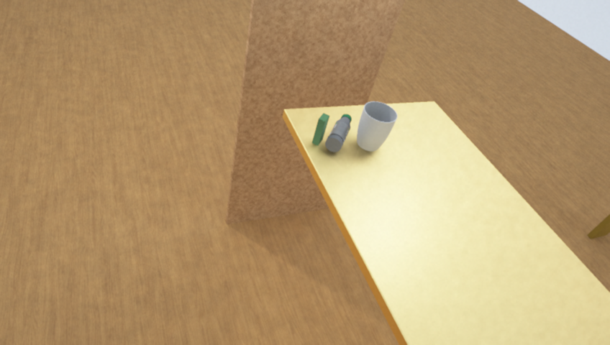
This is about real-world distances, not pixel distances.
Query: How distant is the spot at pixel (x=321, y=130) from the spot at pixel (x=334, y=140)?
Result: 1.6 inches
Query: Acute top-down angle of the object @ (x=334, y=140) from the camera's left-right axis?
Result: 71°
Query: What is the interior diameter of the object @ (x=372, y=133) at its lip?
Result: 3.3 inches
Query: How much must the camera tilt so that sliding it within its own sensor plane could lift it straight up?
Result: 42°
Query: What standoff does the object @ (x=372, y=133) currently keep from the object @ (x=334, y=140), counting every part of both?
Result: 0.8 inches
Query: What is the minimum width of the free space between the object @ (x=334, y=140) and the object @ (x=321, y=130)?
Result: 0.5 inches
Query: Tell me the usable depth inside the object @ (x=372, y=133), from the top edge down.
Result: 3.8 inches
